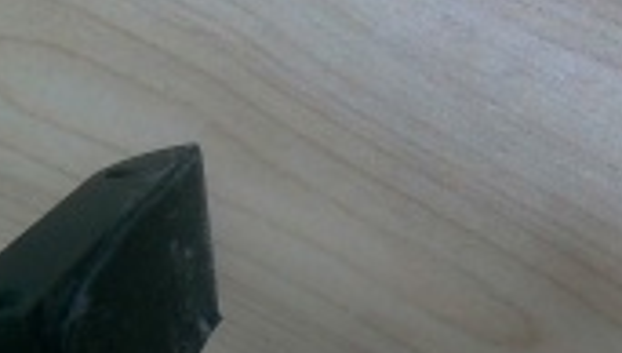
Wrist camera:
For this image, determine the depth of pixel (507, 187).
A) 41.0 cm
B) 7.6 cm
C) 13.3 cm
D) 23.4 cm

C

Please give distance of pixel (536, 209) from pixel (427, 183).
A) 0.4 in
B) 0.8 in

B

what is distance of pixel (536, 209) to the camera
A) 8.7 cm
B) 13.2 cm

B

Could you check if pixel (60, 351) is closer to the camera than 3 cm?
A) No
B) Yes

A

